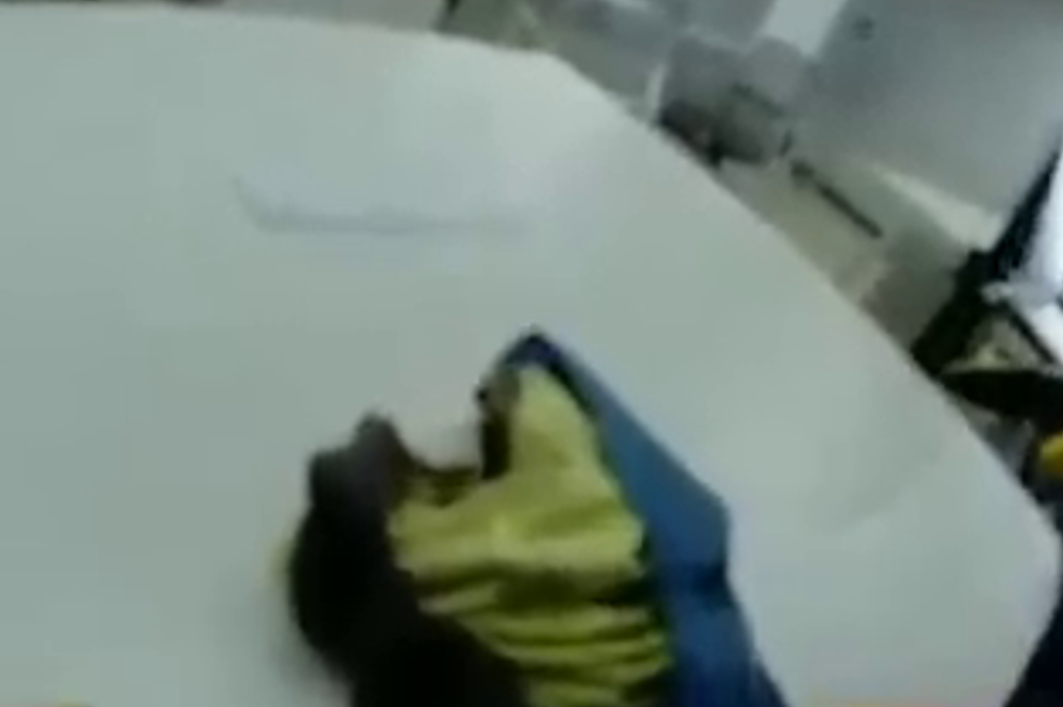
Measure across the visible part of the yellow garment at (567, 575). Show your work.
Actual span ≈ 12.1 cm
Edge pixels: (478, 476), (664, 683)
Span in pixels = √((664 − 478)² + (683 − 476)²) = 278 px
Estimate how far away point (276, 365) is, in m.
0.405
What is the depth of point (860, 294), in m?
2.202
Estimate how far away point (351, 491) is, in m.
0.273
